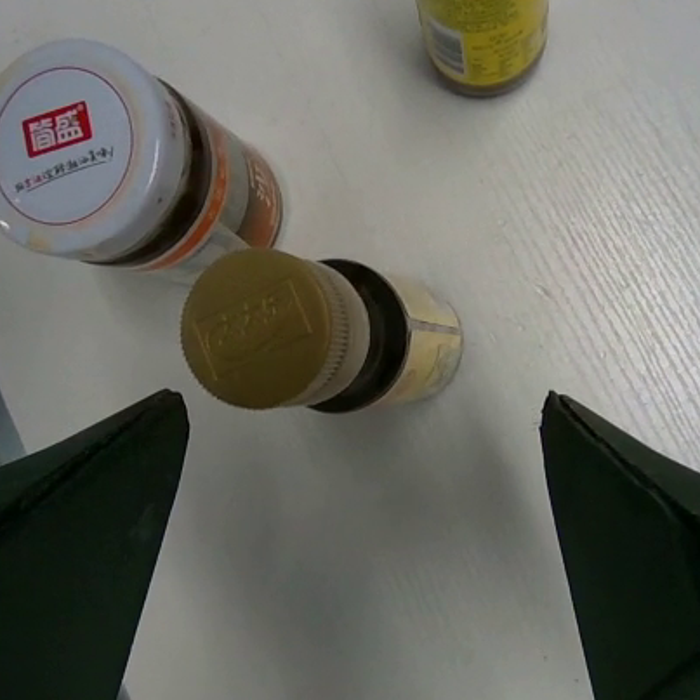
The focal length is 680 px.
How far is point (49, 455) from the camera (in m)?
0.104
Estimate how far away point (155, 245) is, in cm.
20.5
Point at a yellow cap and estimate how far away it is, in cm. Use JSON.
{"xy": [277, 332], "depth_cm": 11.4}
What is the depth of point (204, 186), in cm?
20.7
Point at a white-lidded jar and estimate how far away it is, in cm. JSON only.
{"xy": [96, 164], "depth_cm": 18.6}
